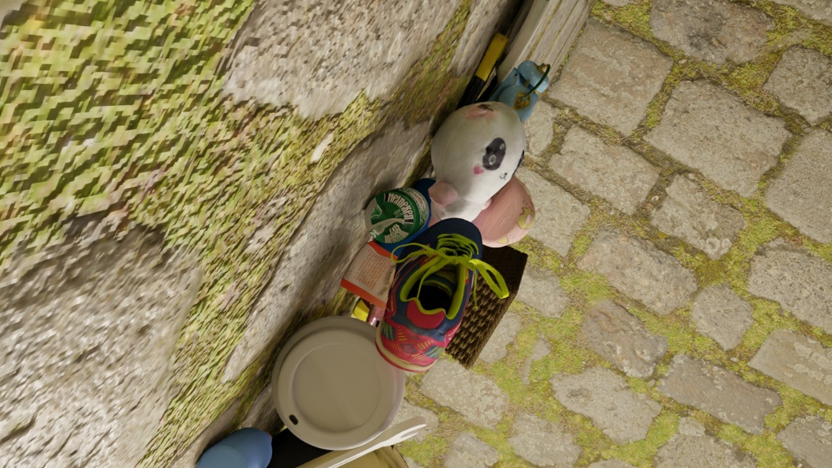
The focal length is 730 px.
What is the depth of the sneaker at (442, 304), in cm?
74.2
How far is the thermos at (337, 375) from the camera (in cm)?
79.9
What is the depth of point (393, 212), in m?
0.73
